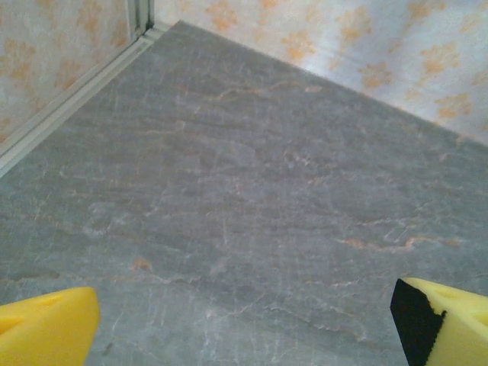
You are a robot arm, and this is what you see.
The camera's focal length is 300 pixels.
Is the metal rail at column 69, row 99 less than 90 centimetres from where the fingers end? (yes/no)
Yes

